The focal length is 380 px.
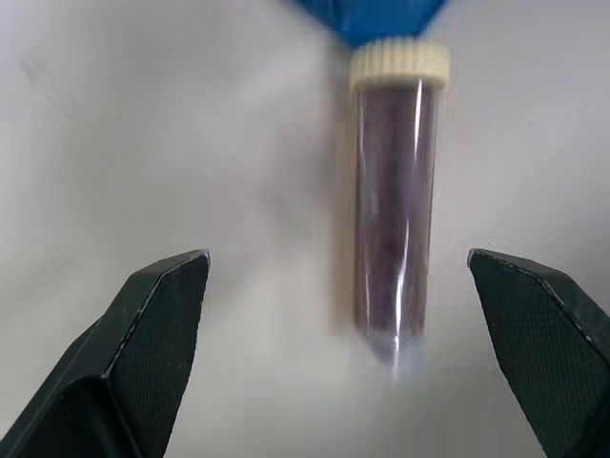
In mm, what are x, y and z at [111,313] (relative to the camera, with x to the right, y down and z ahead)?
(-33, 14, 66)

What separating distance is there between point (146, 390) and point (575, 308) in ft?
0.25

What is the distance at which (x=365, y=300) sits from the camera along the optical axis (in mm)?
142

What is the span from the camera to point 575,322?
0.207ft

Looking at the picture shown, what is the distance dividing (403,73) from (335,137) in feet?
0.12

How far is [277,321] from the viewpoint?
0.16 m

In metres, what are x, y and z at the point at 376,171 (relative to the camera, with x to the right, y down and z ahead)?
(0.026, -0.021, 0.132)

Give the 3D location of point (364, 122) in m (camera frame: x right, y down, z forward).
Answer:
(0.022, -0.038, 0.133)

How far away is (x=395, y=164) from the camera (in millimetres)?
129

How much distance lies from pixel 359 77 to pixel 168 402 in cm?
11.4

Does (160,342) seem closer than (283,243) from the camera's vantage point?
Yes

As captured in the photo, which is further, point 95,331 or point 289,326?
point 289,326

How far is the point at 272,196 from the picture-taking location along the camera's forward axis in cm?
15.7

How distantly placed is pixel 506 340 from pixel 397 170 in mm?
66

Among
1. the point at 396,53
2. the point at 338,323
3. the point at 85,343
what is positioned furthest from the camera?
the point at 338,323

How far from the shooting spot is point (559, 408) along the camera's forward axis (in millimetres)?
66

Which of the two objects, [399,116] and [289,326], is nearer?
[399,116]

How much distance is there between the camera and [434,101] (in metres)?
0.13

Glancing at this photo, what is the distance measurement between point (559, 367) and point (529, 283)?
16mm

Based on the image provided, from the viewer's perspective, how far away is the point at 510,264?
0.08 metres

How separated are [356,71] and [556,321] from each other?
0.10 m

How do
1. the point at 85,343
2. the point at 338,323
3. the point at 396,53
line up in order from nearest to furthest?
1. the point at 85,343
2. the point at 396,53
3. the point at 338,323

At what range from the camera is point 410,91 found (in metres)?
0.12
